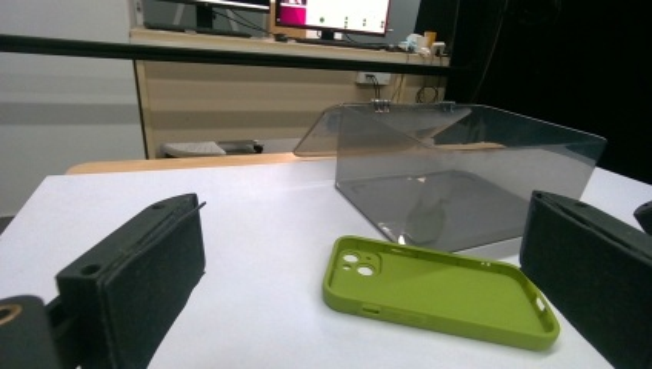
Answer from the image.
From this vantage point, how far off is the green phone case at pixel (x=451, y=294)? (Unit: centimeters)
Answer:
I'd say 24.3 centimeters.
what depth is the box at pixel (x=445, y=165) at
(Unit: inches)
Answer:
9.7 inches.
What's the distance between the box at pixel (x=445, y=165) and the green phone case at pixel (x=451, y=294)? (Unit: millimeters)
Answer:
Looks like 95 millimeters.
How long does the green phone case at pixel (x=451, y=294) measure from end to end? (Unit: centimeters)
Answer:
Roughly 15.4 centimeters.
